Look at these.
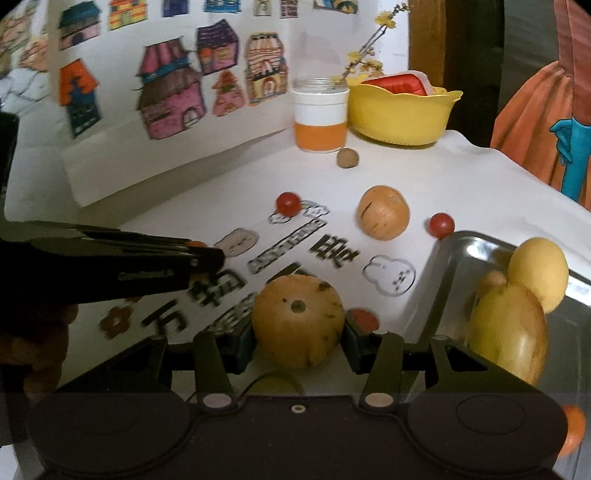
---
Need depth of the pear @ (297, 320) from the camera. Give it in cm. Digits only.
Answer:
11.5
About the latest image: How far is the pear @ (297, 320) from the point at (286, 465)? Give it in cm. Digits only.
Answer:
7.8
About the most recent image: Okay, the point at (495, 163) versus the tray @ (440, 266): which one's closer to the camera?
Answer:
tray @ (440, 266)
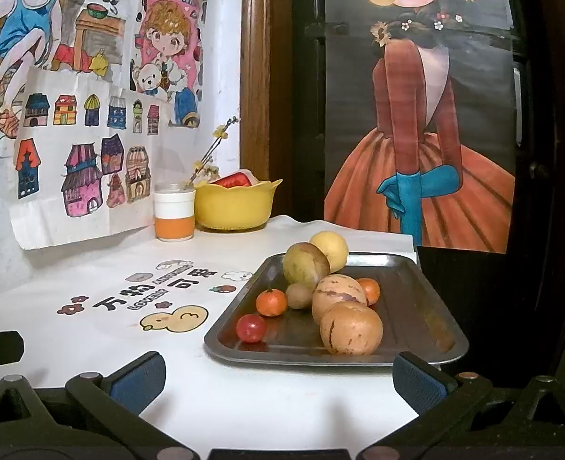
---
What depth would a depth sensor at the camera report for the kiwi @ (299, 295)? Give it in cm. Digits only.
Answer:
34.2
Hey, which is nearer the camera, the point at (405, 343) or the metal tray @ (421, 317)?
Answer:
point at (405, 343)
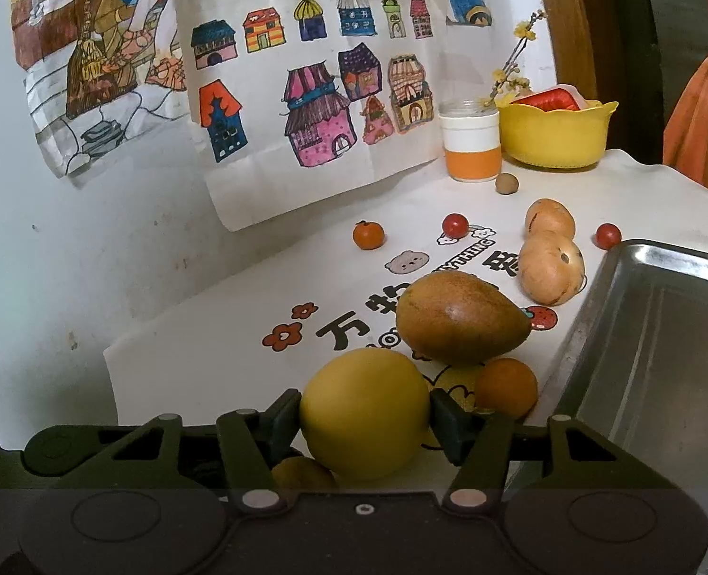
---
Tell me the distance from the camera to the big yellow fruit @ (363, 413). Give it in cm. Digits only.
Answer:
10.9
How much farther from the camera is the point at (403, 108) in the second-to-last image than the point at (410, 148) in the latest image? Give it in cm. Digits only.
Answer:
52.7
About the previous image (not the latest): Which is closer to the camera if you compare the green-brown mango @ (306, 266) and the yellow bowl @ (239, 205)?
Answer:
green-brown mango
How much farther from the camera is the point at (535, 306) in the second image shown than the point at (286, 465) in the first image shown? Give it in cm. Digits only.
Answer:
87.7
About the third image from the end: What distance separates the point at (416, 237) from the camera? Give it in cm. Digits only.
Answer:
23.6
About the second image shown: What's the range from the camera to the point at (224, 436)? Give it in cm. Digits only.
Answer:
16.8
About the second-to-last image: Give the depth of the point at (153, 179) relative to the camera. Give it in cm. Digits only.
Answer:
66.0
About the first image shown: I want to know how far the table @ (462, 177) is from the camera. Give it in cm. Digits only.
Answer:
32.7
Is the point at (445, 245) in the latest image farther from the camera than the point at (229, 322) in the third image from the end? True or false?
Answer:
True
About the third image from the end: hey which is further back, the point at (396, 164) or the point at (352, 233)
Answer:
point at (396, 164)
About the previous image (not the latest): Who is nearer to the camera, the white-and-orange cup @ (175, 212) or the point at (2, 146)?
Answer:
point at (2, 146)
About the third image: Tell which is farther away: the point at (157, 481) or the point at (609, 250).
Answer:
point at (609, 250)
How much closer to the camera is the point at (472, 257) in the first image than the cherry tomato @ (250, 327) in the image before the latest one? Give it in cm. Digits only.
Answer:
6.6
